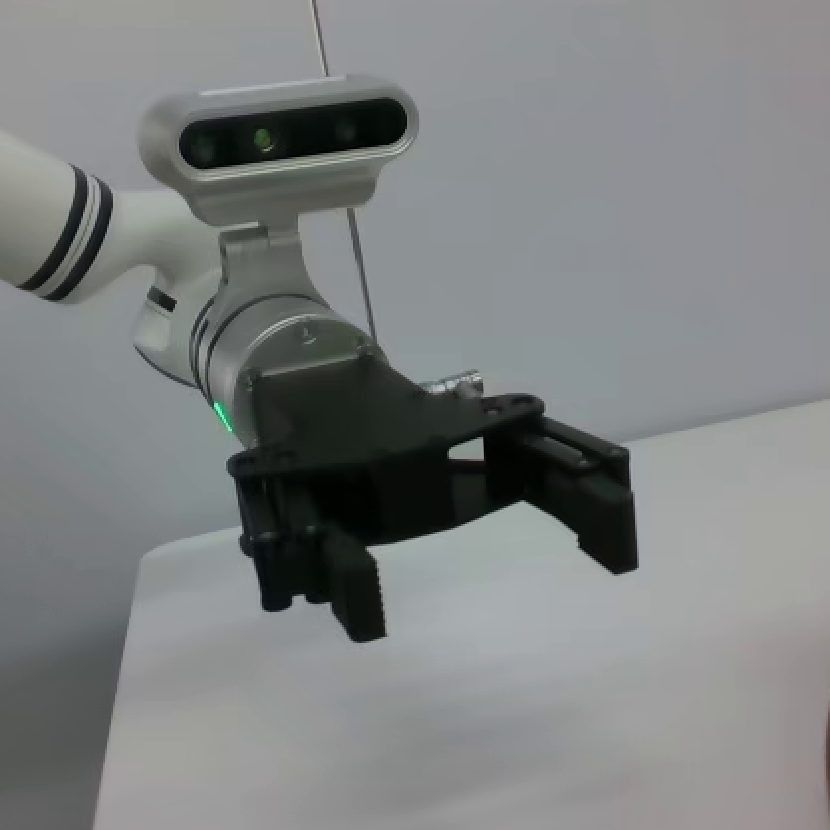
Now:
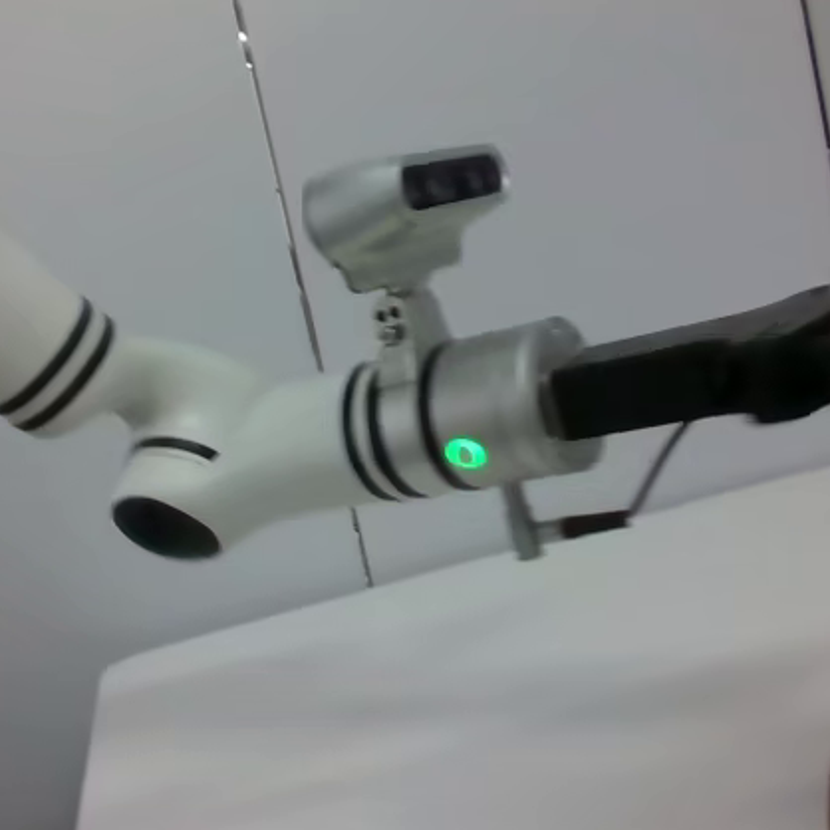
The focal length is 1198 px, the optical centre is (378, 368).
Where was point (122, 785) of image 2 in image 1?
[161, 655]
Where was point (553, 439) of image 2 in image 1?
moved
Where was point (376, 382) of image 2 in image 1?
moved
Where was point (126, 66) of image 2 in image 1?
out of view
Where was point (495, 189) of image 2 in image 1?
moved
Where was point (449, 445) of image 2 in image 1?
moved
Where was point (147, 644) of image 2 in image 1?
[187, 523]
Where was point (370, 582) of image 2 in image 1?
hidden
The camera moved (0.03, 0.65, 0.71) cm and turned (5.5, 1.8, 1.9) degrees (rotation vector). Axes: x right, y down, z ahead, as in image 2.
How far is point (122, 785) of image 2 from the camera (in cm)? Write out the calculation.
In image 1: (161, 655)
Lens distortion: small
Without the rotation = (161, 655) rotated by (-5.5, -1.8, -1.9) degrees = (127, 790)
Shift in x = 127 − 122 = 5 px, too small to triangulate
Depth by eye ≈ 59.1 cm
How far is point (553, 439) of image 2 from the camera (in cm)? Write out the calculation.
In image 1: it moved, so can't triangulate
Depth by eye ≈ 45.8 cm
